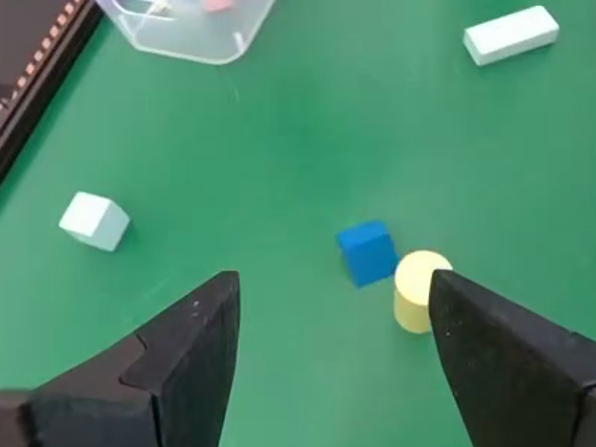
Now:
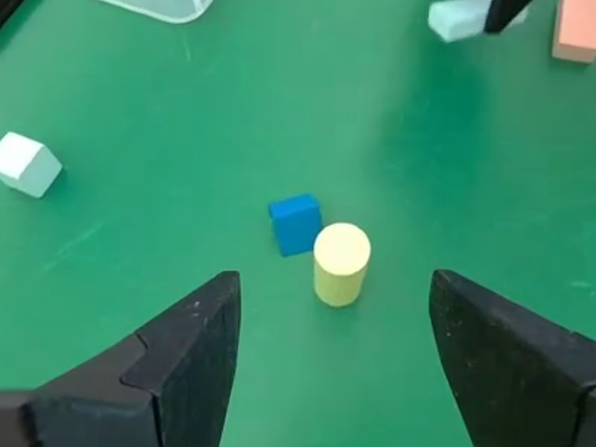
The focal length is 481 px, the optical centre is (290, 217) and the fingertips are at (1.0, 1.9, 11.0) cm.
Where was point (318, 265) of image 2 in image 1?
[399, 294]
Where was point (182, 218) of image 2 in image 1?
[252, 257]
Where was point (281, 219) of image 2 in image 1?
[351, 249]
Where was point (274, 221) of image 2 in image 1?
[344, 251]
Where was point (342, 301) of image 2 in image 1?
[423, 327]
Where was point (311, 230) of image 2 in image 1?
[384, 257]
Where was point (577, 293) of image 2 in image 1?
out of view
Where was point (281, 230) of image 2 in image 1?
[352, 259]
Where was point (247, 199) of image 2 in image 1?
[314, 231]
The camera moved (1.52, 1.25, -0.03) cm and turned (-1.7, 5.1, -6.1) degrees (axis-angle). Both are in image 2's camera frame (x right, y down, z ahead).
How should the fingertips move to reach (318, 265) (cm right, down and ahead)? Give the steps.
In image 1: (399, 294)
Lens distortion: small
Corrected for the turn = (399, 294) rotated by (1.7, -5.1, 6.1) degrees = (347, 287)
Disparity in x = 347 − 318 = 29 px
Pixels from centre = 347 − 290 = 57 px
Depth = (focal length × move right − pixels from centre × move ahead) ÷ disparity = (481 × 1.52 − 57 × (-0.03)) ÷ 29 = (731.12 − (-1.71)) ÷ 29 = 732.83 ÷ 29 = 25.3 cm
Right of the camera = (x − centre x) × depth ÷ focal length = (318 − 290) × 25.3 ÷ 481 = 1.5 cm
Down from the camera = (y − centre y) × depth ÷ focal length = (265 − 217) × 25.3 ÷ 481 = 2.5 cm
Offset = (right, down, depth) − fingertips = (1.5, 2.5, 25.3) − (1.0, 1.9, 11.0) = (0.5, 0.6, 14.3) cm
Is that point where the fingertips would close? no
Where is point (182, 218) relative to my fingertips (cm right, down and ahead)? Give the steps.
In image 1: (252, 257)
Lens distortion: small
Corrected for the turn = (252, 257) rotated by (1.7, -5.1, 6.1) degrees = (205, 236)
Disparity in x = 205 − 182 = 23 px
Pixels from centre = 205 − 290 = -85 px
Depth = (focal length × move right − pixels from centre × move ahead) ÷ disparity = (481 × 1.52 − (-85) × (-0.03)) ÷ 23 = (731.12 − 2.55) ÷ 23 = 728.57 ÷ 23 = 31.7 cm
Right of the camera = (x − centre x) × depth ÷ focal length = (182 − 290) × 31.7 ÷ 481 = -7.1 cm
Down from the camera = (y − centre y) × depth ÷ focal length = (218 − 217) × 31.7 ÷ 481 = 0.1 cm
Offset = (right, down, depth) − fingertips = (-7.1, 0.1, 31.7) − (1.0, 1.9, 11.0) = (-8.1, -1.8, 20.7) cm
Is that point where the fingertips would close? no
